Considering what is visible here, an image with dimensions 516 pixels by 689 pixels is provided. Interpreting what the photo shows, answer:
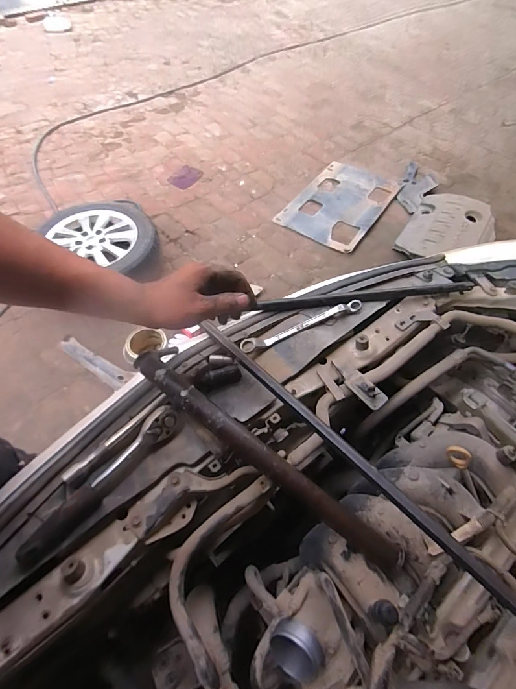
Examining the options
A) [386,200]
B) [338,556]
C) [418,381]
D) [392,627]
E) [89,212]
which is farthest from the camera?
[386,200]

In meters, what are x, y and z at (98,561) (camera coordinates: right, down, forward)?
(-0.196, 0.268, 0.448)

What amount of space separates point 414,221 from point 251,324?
166.6 centimetres

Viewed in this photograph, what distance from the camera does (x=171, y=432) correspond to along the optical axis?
0.515 meters

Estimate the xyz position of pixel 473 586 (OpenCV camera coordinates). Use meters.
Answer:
(0.255, 0.286, 0.429)

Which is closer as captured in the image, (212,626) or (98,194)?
(212,626)

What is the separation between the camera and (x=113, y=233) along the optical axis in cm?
172.0

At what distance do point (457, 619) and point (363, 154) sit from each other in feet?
8.261

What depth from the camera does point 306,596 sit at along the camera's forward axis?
46.7 cm

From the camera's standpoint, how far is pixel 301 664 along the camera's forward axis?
1.465ft

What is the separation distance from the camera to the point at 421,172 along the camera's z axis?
2.172 meters

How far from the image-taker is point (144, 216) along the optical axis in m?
1.753

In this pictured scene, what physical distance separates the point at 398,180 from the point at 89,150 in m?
2.020

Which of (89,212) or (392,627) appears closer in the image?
(392,627)

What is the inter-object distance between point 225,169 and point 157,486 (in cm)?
222.0

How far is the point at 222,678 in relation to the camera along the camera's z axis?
47.0 centimetres

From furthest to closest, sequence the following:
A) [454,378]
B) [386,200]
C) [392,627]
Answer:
[386,200] → [454,378] → [392,627]

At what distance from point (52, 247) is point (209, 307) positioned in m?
0.176

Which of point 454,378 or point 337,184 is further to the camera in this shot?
point 337,184

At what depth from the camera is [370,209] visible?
6.636ft

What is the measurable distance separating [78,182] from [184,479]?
91.43 inches

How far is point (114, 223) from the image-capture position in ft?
5.712

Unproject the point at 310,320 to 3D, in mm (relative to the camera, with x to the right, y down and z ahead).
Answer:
(90, -41, 623)
